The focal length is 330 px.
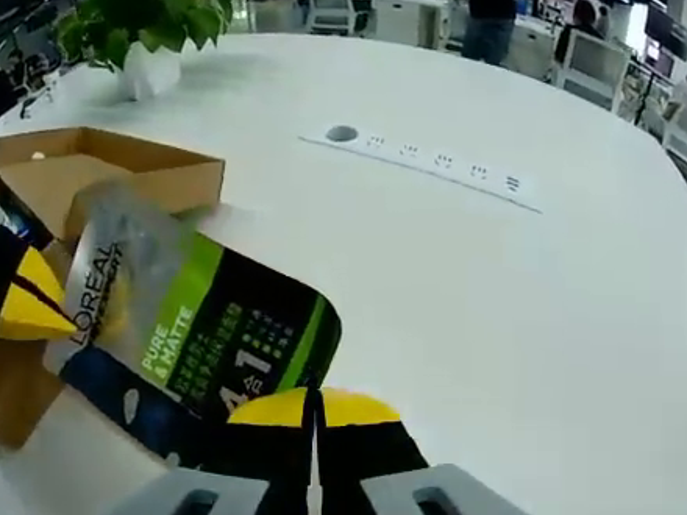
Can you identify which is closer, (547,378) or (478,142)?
(547,378)

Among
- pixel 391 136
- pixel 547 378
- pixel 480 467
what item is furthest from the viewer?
pixel 391 136

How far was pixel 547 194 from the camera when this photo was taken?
321 mm

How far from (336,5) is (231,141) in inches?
118.66

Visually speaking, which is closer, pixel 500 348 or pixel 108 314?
pixel 108 314

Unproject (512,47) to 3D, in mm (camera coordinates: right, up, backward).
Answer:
(1410, 1650, -1989)

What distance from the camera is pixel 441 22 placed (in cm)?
228.5

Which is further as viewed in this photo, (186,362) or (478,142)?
(478,142)

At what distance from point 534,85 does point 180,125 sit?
2.519ft

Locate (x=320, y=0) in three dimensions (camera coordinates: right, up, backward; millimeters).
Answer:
(-154, 2446, -2435)

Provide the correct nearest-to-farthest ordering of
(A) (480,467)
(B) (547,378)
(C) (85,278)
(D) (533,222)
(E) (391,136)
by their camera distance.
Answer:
(C) (85,278)
(A) (480,467)
(B) (547,378)
(D) (533,222)
(E) (391,136)

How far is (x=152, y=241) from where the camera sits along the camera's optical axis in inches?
5.47

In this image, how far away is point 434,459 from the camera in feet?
0.514

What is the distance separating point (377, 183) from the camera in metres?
0.319

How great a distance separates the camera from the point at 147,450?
0.148 meters

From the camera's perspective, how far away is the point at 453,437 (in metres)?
0.165

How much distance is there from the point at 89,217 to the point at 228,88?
48.3cm

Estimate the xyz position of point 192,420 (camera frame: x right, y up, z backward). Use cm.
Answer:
(-7.3, -8.3, -13.8)

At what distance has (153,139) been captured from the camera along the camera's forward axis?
395mm

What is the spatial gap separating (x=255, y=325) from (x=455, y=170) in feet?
0.939

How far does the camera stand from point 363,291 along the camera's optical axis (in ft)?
0.770

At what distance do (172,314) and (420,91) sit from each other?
52.1 centimetres

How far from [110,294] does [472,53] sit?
9.135 ft
